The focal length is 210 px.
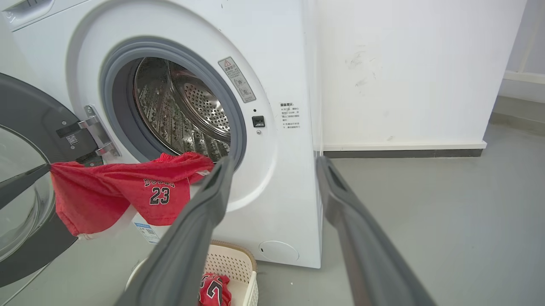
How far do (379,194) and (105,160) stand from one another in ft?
3.023

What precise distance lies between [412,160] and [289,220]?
0.767m

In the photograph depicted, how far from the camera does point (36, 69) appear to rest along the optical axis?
1.424 feet

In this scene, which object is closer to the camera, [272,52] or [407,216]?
[272,52]

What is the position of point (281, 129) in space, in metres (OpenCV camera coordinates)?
(0.020, -0.036, 0.373)

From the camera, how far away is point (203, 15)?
0.303 metres

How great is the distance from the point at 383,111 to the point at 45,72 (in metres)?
1.081

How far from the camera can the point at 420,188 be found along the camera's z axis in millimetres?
814

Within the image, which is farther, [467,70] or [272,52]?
[467,70]

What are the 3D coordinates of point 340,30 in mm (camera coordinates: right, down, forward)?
(266, -451, 783)

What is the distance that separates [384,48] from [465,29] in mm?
265

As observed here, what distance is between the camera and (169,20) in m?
0.334

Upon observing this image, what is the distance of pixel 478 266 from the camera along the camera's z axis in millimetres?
541

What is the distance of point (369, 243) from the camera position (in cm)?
6.9

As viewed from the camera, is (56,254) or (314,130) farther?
(56,254)

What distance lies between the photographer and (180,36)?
34.4 centimetres

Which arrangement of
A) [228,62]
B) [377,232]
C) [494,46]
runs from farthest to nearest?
[494,46]
[228,62]
[377,232]

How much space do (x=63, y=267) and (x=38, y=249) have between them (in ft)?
1.537

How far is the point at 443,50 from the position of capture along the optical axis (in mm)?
740

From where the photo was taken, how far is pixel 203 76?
370 millimetres

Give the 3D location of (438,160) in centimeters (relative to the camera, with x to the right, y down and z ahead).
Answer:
(75.6, 4.7, 92.4)

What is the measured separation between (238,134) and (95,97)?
345 mm

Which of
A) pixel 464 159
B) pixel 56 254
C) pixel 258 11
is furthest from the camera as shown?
pixel 464 159
